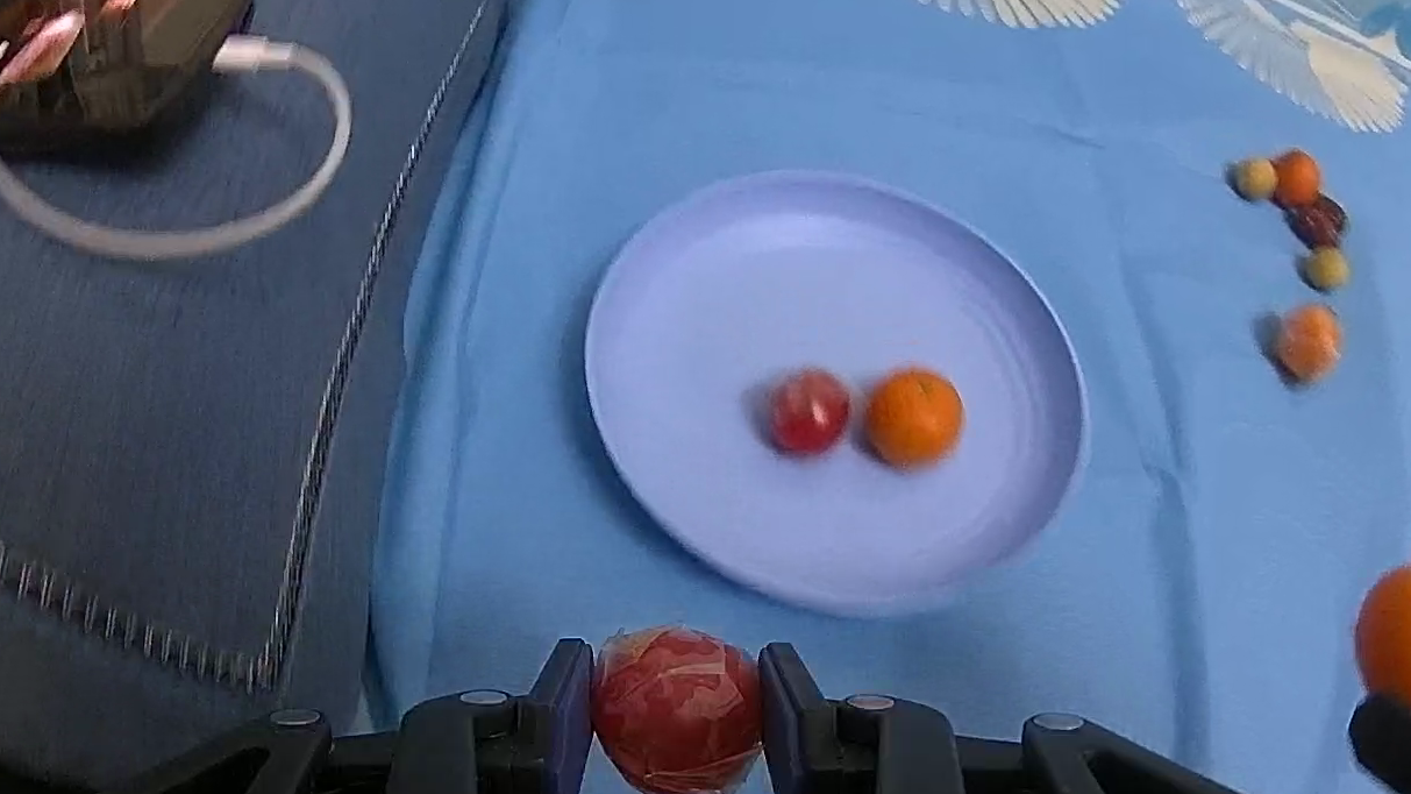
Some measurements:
With the camera looking straight north, which compass direction, east or west, leads from the small red fruit at (807,411) toward the phone at (37,65)?
Answer: West.
Considering only the wrapped red fruit at (677,723) and the small red fruit at (807,411), is the wrapped red fruit at (677,723) in the foreground or the background?
Answer: The foreground.
After trading the spots of the phone at (37,65) and the small red fruit at (807,411), which way would the small red fruit at (807,411) have moved in the picture, right or left?
Answer: Left.
Turn the image a quarter turn counterclockwise. Which of the phone at (37,65) or the small red fruit at (807,411) would then be further right?
Answer: The small red fruit.
